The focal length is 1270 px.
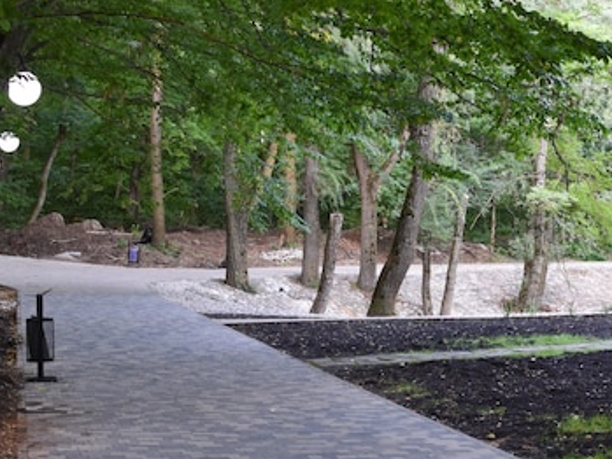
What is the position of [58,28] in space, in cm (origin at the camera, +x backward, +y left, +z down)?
(-1421, 273, -222)

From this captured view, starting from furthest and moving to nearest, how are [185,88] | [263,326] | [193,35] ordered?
1. [263,326]
2. [185,88]
3. [193,35]

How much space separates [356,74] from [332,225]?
64.7 feet

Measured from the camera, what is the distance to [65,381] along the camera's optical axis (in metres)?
13.6

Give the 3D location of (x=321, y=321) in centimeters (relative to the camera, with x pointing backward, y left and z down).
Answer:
(-2229, -28, 162)

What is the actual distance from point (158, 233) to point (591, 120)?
31235mm

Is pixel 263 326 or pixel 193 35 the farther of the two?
pixel 263 326

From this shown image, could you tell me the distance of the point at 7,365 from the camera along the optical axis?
1496 cm

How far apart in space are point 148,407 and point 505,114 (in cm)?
431

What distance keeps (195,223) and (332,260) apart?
22791mm

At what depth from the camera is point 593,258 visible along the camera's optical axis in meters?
50.2

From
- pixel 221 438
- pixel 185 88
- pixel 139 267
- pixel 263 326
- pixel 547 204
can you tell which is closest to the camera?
pixel 221 438

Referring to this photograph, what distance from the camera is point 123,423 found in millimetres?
10807

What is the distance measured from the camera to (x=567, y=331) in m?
19.9

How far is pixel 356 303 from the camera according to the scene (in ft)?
119

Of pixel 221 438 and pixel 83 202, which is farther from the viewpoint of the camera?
pixel 83 202

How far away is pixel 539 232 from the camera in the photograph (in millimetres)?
32805

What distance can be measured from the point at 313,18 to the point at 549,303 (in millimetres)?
31296

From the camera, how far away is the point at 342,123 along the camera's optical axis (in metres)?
12.8

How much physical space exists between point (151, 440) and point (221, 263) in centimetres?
3128

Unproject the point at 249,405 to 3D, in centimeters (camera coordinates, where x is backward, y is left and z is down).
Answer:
(-1192, 52, 165)

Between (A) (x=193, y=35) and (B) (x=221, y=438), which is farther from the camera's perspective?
(A) (x=193, y=35)

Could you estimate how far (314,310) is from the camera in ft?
100
